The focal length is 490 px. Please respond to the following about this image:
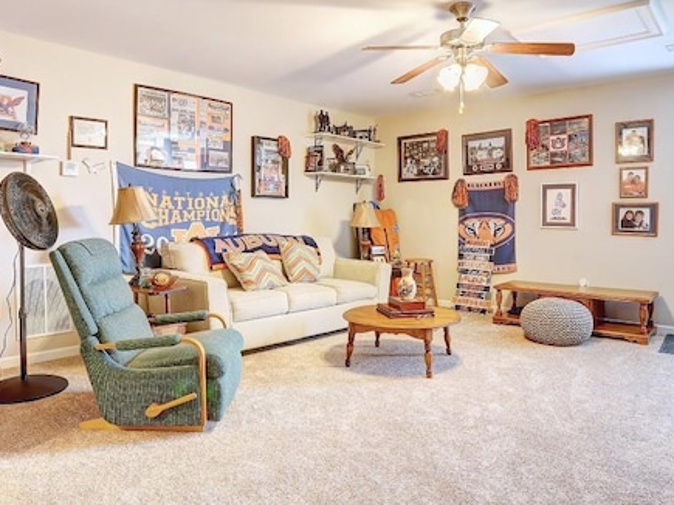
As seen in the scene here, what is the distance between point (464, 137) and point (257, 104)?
8.06 ft

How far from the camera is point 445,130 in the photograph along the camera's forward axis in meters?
5.93

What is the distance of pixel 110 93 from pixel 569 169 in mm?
4477

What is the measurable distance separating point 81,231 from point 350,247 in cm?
331

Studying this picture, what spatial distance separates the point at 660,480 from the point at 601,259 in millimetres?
3318

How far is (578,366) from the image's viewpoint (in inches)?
144

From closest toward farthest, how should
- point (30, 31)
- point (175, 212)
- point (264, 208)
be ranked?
point (30, 31)
point (175, 212)
point (264, 208)

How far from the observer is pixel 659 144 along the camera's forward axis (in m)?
4.58

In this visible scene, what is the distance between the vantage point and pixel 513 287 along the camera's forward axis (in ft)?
16.4

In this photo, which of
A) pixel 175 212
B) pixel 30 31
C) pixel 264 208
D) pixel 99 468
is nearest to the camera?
pixel 99 468

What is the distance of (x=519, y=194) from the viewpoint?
17.9 ft

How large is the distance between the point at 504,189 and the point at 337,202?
2004mm

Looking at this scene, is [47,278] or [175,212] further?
[175,212]

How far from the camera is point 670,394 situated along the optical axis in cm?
307

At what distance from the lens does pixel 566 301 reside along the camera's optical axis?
433 centimetres

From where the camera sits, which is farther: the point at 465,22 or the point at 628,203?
the point at 628,203

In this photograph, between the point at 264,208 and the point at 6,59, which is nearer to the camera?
the point at 6,59

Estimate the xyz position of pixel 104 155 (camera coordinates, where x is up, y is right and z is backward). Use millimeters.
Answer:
(806, -1923, -4050)

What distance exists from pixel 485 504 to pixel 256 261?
2.91 metres

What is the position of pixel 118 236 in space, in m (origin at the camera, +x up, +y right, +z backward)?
(0.14, -1.84, -4.15)

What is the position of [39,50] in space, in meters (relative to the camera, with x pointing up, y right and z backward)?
(1.51, -2.22, -3.62)

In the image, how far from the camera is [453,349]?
13.5 ft

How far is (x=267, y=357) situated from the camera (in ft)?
12.8
